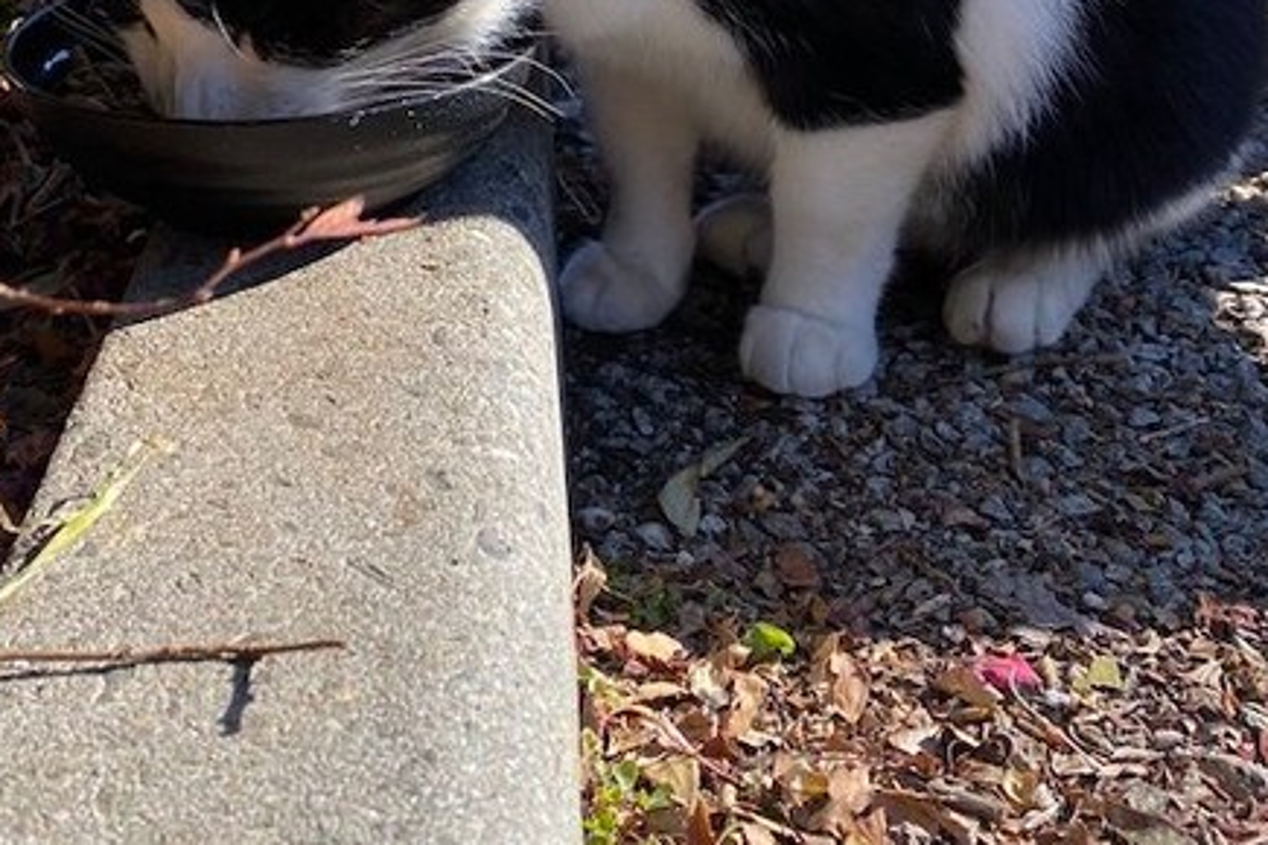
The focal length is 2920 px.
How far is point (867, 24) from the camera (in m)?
0.98
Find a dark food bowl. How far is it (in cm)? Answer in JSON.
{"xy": [246, 150], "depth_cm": 87.3}
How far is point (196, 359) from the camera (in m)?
0.85
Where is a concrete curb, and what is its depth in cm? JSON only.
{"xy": [249, 834], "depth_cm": 65.7}
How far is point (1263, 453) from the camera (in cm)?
99.9
